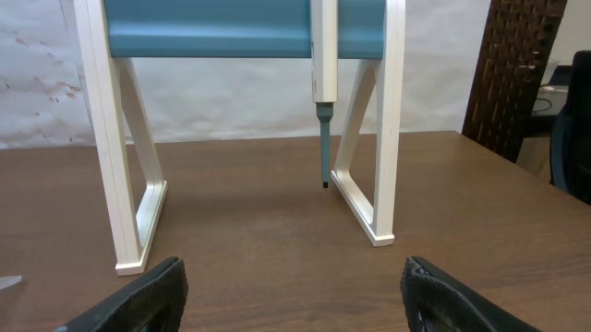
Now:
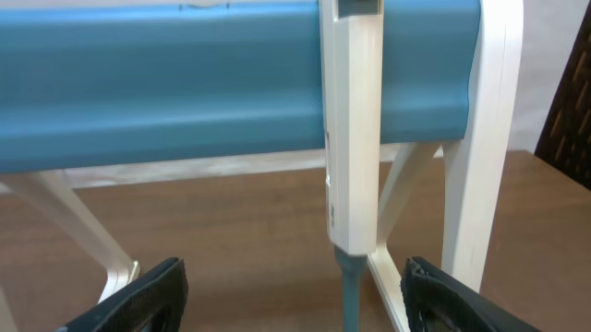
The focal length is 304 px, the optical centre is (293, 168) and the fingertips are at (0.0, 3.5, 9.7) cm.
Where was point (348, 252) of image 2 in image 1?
[323, 100]
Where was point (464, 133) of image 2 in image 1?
[381, 56]
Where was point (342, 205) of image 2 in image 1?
[320, 76]
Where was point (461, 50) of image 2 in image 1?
[377, 9]
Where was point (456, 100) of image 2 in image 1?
[376, 37]
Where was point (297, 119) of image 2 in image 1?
[292, 39]
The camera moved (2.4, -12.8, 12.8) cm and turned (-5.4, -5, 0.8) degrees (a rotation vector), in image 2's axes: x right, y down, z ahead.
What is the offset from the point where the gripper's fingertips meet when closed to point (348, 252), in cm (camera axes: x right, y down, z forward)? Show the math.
Match in image 1: (323, 100)
Lens distortion: small
Corrected for the turn = (323, 100) rotated by (5.4, 5, -0.8) degrees = (350, 67)
Shift in y = 67 - 252 = -185 px
Pixels from centre = 67 - 168 = -101 px
Depth = (focal length × move down - pixels from centre × move ahead) / shift = (304 × (-12.8) - (-101) × 12.8) / (-185) = (-3891.2 - (-1292.8)) / (-185) = -2598.4 / (-185) = 14.0 cm
Right of the camera = (x - centre x) × depth / focal length = (348 - 293) × 14.0 / 304 = 2.5 cm
Down from the camera = (y - centre y) × depth / focal length = (252 - 168) × 14.0 / 304 = 3.9 cm
Offset = (right, down, depth) - fingertips = (2.5, 3.9, 14.0) - (0.0, 3.5, 9.7) = (2.5, 0.4, 4.3) cm
Between the fingers? no
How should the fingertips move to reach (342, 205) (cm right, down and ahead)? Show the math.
Match in image 1: (320, 76)
Lens distortion: small
Corrected for the turn = (320, 76) rotated by (5.4, 5, -0.8) degrees = (347, 42)
Shift in y = 42 - 205 = -163 px
Pixels from centre = 42 - 168 = -126 px
Depth = (focal length × move down - pixels from centre × move ahead) / shift = (304 × (-12.8) - (-126) × 12.8) / (-163) = (-3891.2 - (-1612.8)) / (-163) = -2278.4 / (-163) = 14.0 cm
Right of the camera = (x - centre x) × depth / focal length = (342 - 293) × 14.0 / 304 = 2.3 cm
Down from the camera = (y - centre y) × depth / focal length = (205 - 168) × 14.0 / 304 = 1.7 cm
Offset = (right, down, depth) - fingertips = (2.3, 1.7, 14.0) - (0.0, 3.5, 9.7) = (2.3, -1.8, 4.3) cm
Between the fingers? no
